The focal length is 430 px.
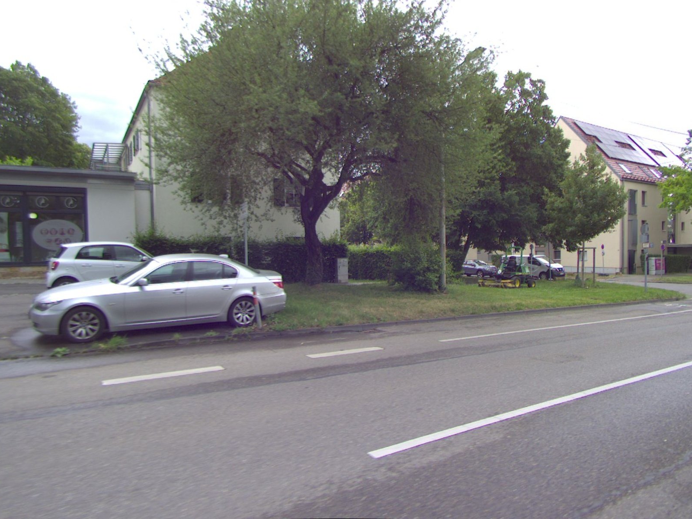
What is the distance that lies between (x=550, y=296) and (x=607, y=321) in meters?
4.22

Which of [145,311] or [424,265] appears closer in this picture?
[145,311]

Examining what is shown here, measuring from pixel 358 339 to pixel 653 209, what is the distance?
48.5 m

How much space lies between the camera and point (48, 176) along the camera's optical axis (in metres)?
16.4

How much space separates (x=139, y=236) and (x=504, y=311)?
13.5 metres

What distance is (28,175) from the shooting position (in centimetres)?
1610

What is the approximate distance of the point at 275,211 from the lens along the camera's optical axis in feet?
69.8

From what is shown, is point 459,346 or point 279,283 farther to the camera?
point 279,283

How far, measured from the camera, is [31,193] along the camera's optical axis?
16.2m

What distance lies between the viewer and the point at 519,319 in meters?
10.9

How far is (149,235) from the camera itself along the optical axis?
16.8 metres

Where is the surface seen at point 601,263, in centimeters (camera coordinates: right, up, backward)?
(2478, -39, -4138)

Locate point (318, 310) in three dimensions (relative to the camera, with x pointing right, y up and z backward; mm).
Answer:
(-658, -1166, -10118)

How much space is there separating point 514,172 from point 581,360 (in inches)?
850

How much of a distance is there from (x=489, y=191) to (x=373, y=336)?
18130 millimetres

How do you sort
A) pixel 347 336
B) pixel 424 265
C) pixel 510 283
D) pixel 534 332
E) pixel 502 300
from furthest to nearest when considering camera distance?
pixel 510 283 → pixel 424 265 → pixel 502 300 → pixel 534 332 → pixel 347 336

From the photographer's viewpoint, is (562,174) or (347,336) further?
(562,174)

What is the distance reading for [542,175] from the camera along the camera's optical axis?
2535 centimetres

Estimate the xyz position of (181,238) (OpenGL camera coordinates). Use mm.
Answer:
(-6800, 808, -17530)

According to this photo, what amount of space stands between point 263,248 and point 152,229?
15.3 ft

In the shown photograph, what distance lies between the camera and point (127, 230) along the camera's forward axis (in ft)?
58.6

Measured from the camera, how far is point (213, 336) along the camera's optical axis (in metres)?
8.09

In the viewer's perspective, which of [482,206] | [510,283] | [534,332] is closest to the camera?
[534,332]
